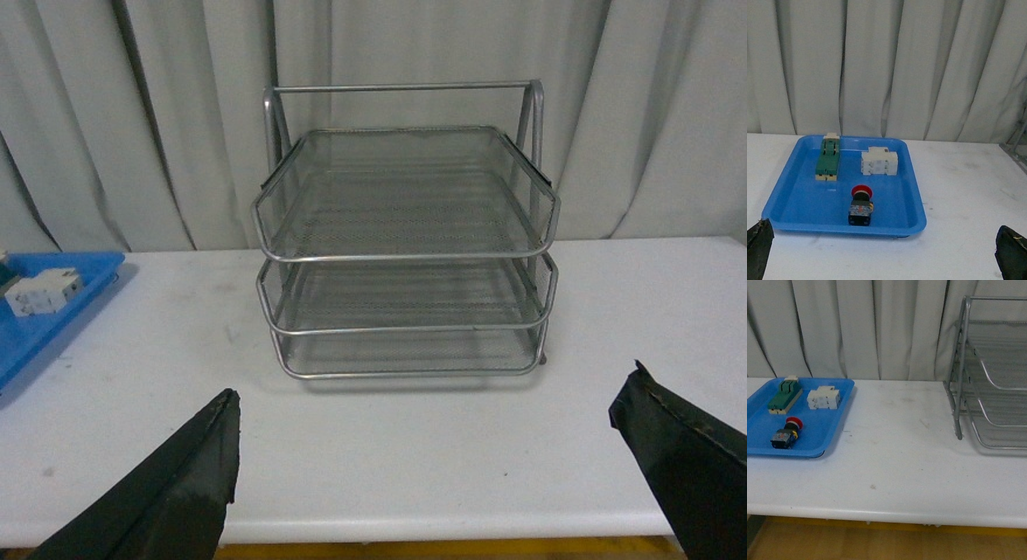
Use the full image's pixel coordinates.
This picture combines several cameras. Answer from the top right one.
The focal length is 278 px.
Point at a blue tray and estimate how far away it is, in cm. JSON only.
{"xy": [842, 216], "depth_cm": 48.8}
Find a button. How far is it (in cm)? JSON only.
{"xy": [861, 205], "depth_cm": 46.1}
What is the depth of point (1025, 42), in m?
0.594
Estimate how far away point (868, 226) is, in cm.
42.5
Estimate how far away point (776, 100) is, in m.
0.684
